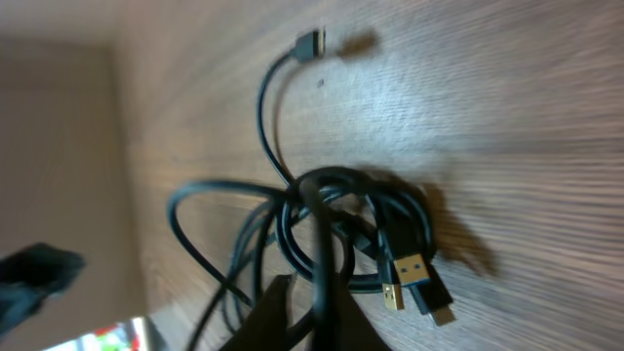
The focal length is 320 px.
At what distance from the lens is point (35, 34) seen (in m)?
0.751

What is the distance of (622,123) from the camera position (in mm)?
104

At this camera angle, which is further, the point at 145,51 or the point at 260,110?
the point at 145,51

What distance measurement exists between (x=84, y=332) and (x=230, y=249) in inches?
30.90

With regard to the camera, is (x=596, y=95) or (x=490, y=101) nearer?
(x=596, y=95)

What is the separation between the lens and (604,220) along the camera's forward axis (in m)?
0.110

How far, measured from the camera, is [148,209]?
727 mm

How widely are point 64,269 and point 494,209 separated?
41.8 cm

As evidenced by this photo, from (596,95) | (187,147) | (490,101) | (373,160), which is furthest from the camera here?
(187,147)

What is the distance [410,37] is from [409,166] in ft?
0.216

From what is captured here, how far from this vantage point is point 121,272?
90.2cm

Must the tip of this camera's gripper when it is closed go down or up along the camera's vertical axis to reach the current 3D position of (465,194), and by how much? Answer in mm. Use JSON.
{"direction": "up", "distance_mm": 26}

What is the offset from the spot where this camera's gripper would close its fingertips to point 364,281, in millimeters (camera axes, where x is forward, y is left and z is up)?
(99, -34, -30)

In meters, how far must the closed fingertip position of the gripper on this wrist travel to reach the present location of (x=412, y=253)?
0.073

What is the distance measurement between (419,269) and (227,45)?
0.275 metres

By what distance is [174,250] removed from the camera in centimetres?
59.1

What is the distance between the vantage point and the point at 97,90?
0.857 metres

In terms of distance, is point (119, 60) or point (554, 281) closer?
point (554, 281)

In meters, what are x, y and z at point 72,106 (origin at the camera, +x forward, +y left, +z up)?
(0.826, 0.623, 0.180)

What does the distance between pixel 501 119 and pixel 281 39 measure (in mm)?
171

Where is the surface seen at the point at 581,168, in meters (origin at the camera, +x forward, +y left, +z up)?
(0.113, -0.099, 0.002)

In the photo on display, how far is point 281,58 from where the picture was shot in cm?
24.4

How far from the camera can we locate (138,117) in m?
0.676

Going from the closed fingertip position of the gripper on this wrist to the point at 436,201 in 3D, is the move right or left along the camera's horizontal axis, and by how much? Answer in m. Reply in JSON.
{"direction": "right", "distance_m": 0.065}

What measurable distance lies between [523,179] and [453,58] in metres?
0.061

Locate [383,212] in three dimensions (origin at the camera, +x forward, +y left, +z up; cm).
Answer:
(16.7, -3.9, -2.0)

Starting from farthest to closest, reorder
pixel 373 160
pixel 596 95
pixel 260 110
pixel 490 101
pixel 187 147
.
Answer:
pixel 187 147 > pixel 260 110 > pixel 373 160 > pixel 490 101 > pixel 596 95
